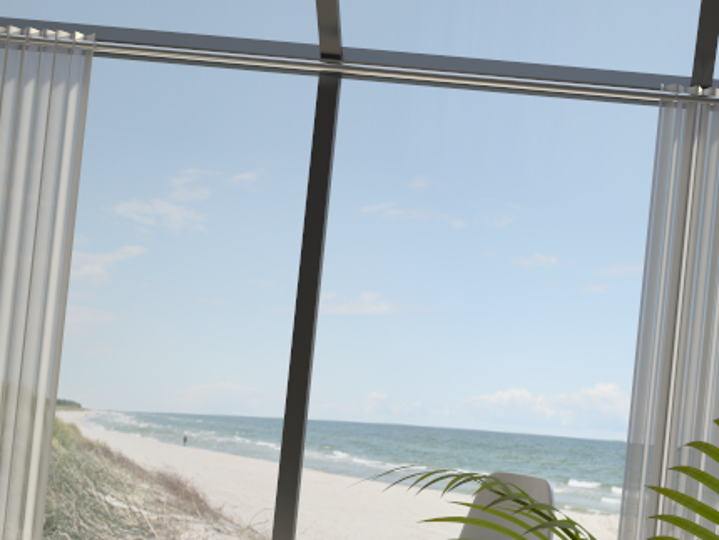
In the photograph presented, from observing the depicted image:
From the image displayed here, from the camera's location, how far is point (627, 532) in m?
5.19

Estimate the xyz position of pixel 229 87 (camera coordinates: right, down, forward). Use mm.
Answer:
(-1325, -1889, 15667)

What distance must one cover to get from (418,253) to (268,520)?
3219mm

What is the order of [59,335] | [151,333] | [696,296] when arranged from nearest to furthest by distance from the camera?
[696,296]
[59,335]
[151,333]

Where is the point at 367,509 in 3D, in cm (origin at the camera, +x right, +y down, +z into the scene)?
(8, 253, 1570)

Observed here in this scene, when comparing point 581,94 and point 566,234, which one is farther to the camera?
point 566,234

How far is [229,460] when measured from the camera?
615 inches

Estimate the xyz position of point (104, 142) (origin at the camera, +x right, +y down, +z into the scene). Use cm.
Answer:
(-254, -127, 1532)

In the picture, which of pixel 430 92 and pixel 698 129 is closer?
pixel 698 129

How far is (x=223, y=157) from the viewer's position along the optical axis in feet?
51.3

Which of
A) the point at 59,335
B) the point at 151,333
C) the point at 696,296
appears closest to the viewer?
the point at 696,296

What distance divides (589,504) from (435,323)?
98.8 inches

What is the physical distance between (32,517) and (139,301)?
9907mm

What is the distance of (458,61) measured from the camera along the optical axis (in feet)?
18.1

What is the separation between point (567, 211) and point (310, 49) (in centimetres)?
1029

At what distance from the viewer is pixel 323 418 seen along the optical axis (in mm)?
15722

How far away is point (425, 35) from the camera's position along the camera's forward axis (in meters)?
15.9

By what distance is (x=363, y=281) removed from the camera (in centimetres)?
1577

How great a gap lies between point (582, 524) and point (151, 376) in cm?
473

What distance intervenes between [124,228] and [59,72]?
9841 mm

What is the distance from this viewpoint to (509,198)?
15.7 m

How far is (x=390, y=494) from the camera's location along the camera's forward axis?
15701mm

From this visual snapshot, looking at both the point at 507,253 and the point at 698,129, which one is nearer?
the point at 698,129
